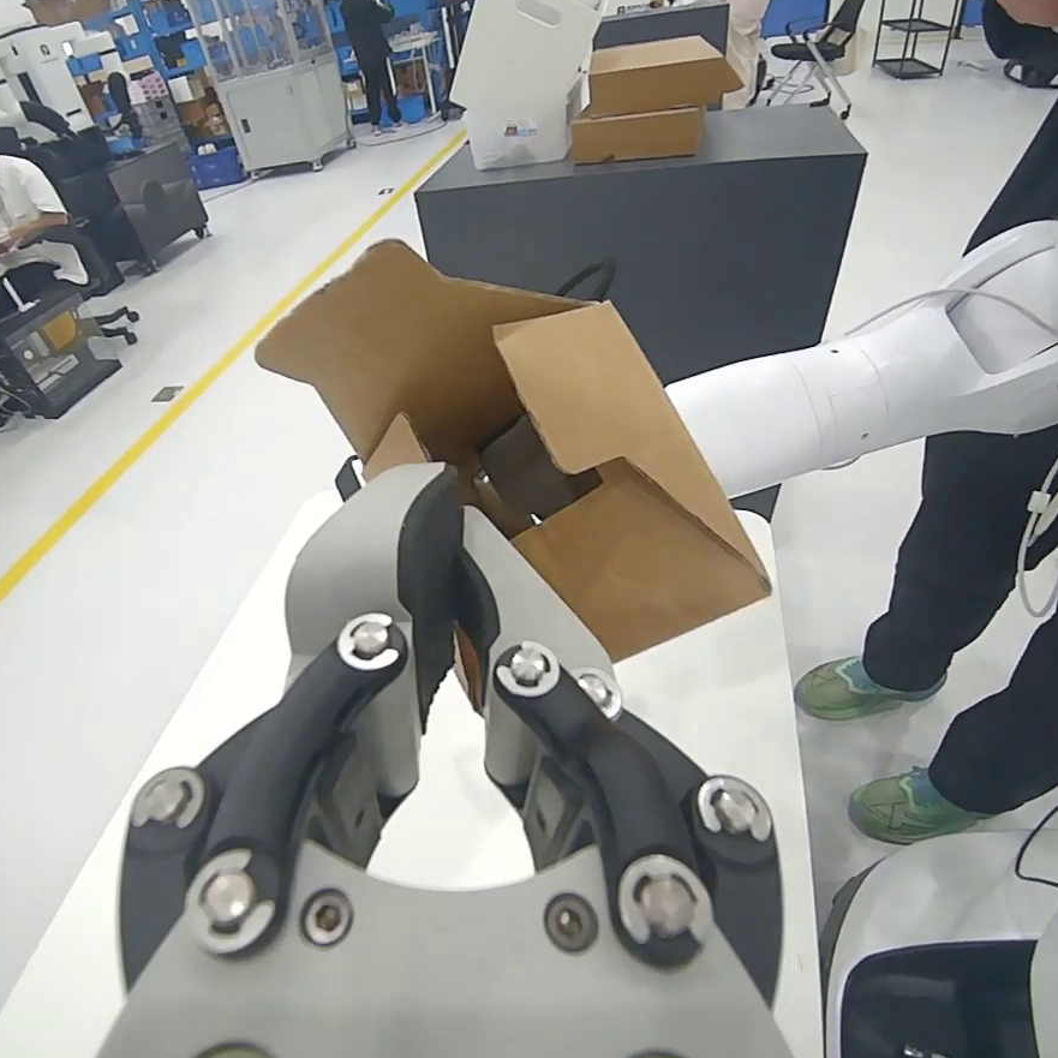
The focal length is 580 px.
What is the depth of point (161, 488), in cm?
208.0
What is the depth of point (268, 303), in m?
3.214
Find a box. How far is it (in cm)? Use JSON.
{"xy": [656, 135], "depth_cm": 93.1}
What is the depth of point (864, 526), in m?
1.450
